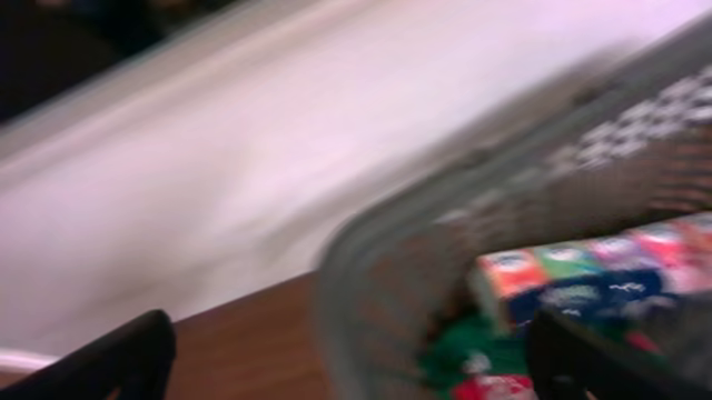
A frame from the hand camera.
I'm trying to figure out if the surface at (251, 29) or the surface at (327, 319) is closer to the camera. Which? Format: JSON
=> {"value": "surface at (327, 319)"}
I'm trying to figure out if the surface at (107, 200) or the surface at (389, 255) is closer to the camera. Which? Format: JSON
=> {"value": "surface at (389, 255)"}
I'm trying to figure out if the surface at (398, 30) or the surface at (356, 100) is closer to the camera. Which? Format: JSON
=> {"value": "surface at (398, 30)"}
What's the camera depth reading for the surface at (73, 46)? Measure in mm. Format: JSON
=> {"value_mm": 291}
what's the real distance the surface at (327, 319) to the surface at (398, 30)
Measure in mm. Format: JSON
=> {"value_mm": 238}
